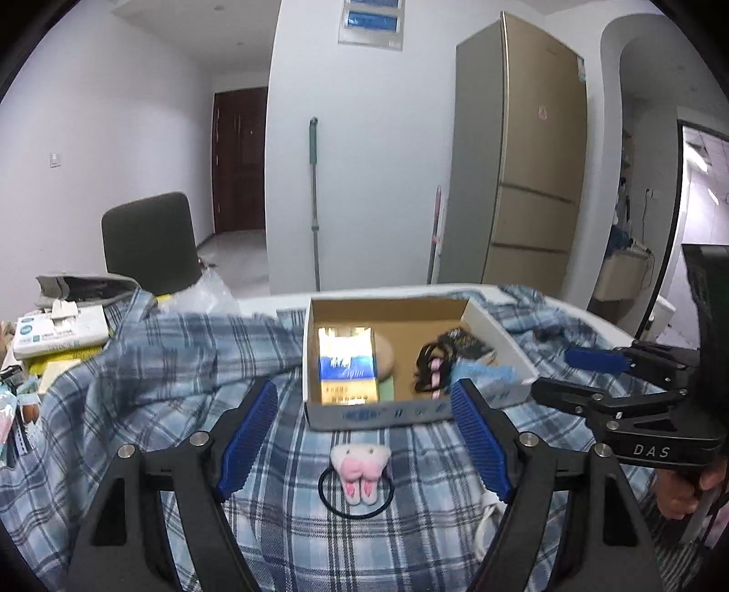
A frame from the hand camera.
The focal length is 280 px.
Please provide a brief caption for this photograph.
Grippers at a plaid-covered table

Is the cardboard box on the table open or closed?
Open

Which object has the greater depth, the mop at 314,200 or the gold-blue pack at 347,371?
The mop

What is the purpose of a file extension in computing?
A file extension indicates the format of a file, which helps the computer select a suitable program to open it.

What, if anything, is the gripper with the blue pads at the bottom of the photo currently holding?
Nothing

Where along the depth axis is the dark chair at 148,241, counting from the camera?
Approximately 72.9 centimeters

